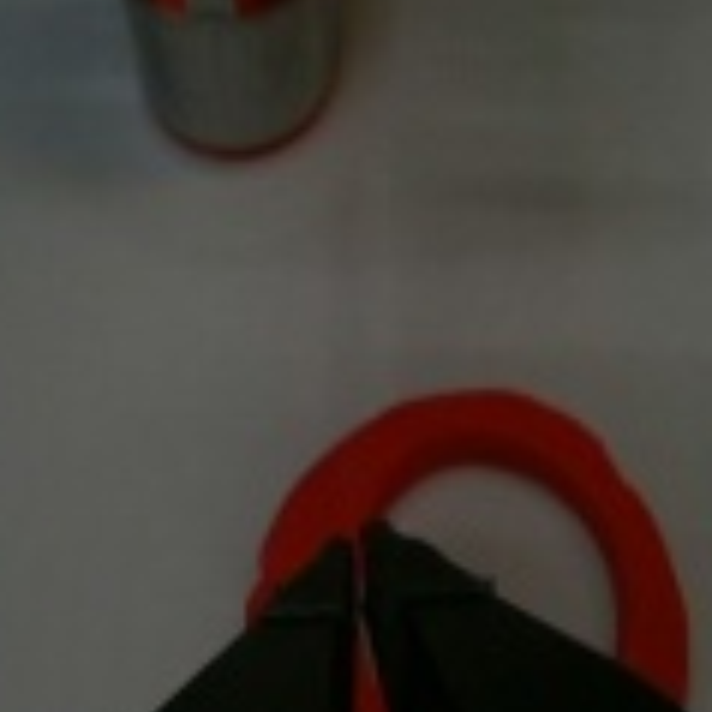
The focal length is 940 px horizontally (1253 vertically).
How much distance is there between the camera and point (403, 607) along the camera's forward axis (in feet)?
0.376

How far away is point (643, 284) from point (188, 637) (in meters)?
0.127

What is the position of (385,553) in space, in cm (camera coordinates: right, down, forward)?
(0.4, 2.1, 13.2)

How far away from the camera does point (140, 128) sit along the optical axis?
25.3 cm

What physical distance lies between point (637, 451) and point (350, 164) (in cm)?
9.1

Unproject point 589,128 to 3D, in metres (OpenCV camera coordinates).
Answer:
(0.062, -0.045, 0.253)

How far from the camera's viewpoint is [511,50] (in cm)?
26.4

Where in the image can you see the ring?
[487,541]

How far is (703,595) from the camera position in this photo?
0.200m

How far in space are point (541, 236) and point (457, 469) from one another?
56mm

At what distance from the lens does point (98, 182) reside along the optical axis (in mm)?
245

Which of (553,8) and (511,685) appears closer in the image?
(511,685)

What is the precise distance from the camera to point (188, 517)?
0.677 ft

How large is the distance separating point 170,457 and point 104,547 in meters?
0.021

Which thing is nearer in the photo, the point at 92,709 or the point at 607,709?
the point at 607,709

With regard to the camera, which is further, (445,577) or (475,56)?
(475,56)

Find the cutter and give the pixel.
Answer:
[236, 26]

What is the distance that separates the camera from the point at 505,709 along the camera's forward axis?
87 millimetres

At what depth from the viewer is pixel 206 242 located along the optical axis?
237 mm
